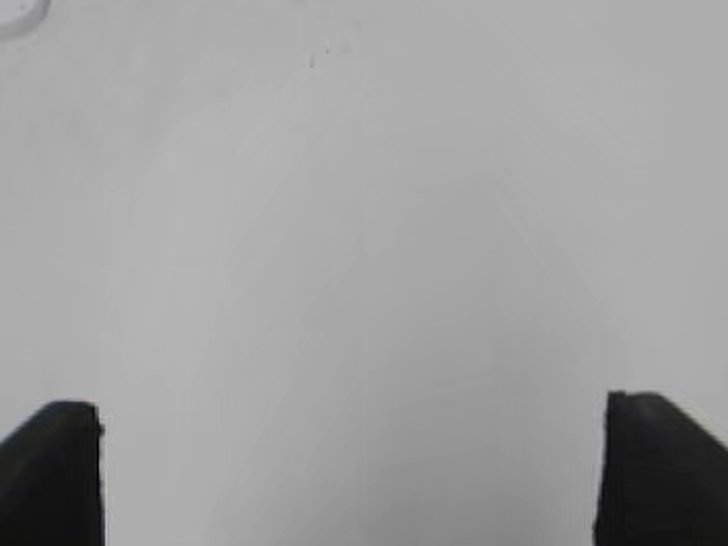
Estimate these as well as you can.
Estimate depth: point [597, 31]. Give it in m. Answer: It's 0.458 m away.
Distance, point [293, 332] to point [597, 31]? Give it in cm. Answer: Roughly 20.2 cm in a straight line.
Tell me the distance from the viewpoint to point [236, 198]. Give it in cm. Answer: It's roughly 41.2 cm from the lens.
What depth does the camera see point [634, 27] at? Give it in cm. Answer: Roughly 46.0 cm from the viewpoint.
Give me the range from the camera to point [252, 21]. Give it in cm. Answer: Close to 45.8 cm.
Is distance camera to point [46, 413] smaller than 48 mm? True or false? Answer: false
